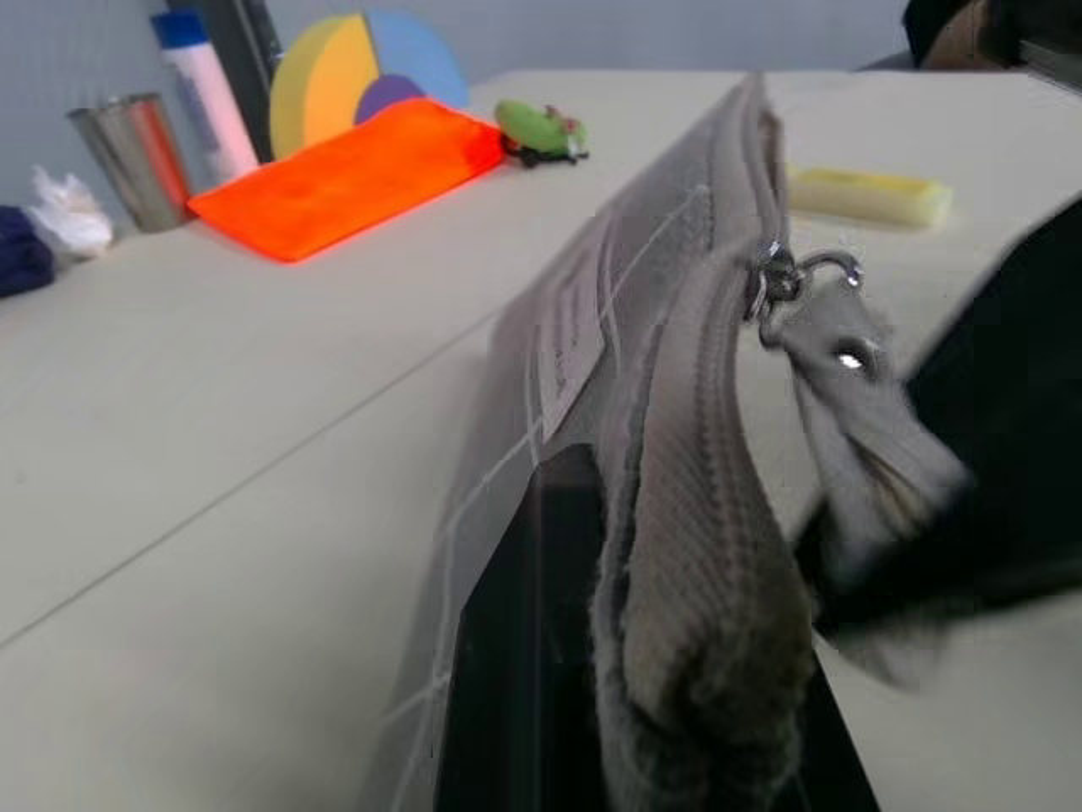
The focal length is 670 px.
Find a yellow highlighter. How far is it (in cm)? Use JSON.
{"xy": [885, 198], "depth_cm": 31.8}
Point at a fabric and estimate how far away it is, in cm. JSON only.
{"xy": [306, 202], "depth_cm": 43.5}
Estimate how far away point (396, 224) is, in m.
0.424
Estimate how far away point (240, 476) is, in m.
0.232
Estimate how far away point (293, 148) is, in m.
0.531
